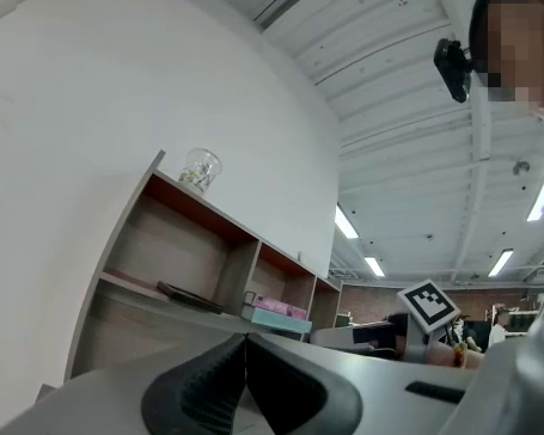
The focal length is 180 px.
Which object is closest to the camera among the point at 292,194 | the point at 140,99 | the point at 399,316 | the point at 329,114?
the point at 399,316

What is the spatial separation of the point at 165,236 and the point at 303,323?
46.0 centimetres

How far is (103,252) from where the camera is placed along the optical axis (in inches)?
8.26

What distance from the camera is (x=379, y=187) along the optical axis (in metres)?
2.210

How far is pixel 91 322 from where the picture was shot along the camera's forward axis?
0.229m

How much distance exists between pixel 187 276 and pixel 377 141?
2067 millimetres

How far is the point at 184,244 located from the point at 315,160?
0.889 metres

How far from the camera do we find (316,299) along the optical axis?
833 millimetres

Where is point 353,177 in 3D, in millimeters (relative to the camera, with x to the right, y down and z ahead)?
(1007, -511, 2216)

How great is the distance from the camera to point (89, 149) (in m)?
0.298

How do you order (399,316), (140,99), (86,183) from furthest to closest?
(140,99)
(86,183)
(399,316)

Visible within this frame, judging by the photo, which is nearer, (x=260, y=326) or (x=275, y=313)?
(x=275, y=313)

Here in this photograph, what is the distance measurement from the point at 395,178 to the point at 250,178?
6.856 feet

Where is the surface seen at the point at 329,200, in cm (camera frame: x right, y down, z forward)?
(35.2, -11.0, 111.7)

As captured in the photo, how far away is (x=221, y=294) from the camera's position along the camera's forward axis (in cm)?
44.4

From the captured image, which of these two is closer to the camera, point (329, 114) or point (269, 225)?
point (269, 225)

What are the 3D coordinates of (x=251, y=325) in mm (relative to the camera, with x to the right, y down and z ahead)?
(-62, 369, 543)

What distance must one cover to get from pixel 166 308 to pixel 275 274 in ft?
1.353

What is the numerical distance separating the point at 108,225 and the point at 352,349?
50.4 centimetres

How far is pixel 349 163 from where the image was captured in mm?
2058

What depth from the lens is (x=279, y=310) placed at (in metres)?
0.433

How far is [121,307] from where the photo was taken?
287 mm

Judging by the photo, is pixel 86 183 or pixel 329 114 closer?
pixel 86 183
